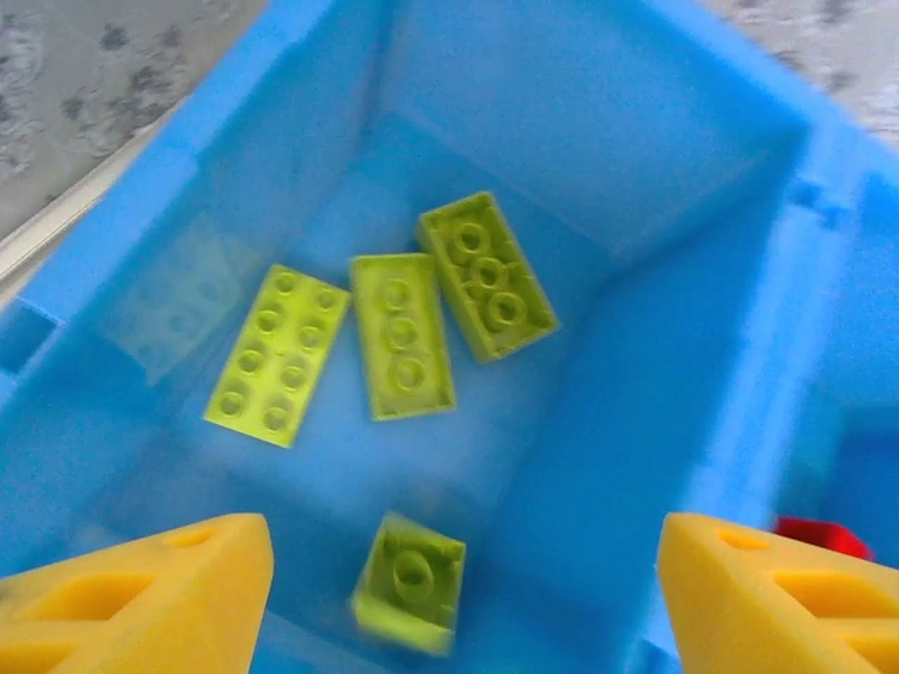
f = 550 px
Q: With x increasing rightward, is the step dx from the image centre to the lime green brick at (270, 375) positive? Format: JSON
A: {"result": "no"}
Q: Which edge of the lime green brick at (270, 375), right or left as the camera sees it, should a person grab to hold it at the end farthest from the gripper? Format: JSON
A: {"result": "left"}
